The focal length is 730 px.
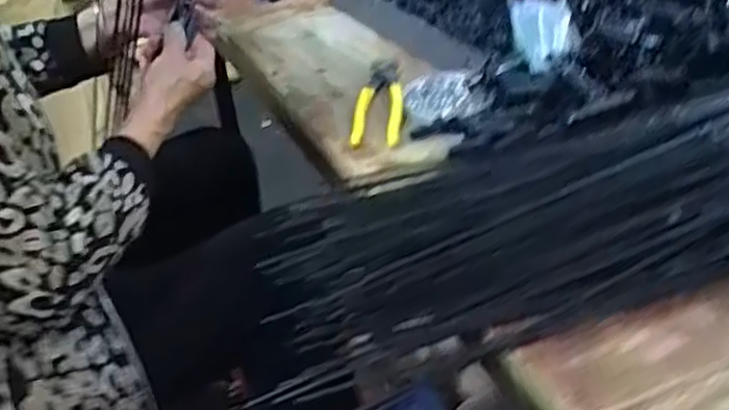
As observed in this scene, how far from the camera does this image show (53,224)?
569mm

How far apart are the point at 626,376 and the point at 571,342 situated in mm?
37

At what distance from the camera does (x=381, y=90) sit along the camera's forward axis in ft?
2.466

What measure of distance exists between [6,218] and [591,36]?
0.545 meters

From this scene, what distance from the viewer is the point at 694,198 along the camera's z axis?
49.8 centimetres

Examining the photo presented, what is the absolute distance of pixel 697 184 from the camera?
1.666 ft

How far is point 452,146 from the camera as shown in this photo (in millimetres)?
654

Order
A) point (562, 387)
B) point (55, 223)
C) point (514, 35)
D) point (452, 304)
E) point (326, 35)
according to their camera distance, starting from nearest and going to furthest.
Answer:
point (562, 387) < point (452, 304) < point (55, 223) < point (514, 35) < point (326, 35)

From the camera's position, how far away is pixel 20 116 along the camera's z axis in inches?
24.56

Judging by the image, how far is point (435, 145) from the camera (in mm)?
662

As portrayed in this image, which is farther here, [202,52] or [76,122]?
[76,122]

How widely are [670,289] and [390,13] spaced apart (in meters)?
0.537

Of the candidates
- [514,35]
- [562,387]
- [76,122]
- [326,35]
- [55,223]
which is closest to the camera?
[562,387]

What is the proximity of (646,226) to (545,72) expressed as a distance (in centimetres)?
24.4

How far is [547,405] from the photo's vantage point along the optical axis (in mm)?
428

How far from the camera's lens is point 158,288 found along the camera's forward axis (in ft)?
2.514

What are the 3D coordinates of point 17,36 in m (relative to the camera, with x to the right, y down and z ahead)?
(-0.408, -0.198, 0.858)

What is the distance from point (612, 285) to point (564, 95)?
0.242 metres

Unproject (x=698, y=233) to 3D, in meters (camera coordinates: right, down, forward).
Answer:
(0.221, 0.019, 0.483)

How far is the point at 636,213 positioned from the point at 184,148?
2.204 ft

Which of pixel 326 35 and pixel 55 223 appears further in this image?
pixel 326 35

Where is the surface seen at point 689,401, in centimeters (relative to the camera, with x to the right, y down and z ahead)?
(18.6, 11.2, 41.6)

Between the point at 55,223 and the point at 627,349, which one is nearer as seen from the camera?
the point at 627,349
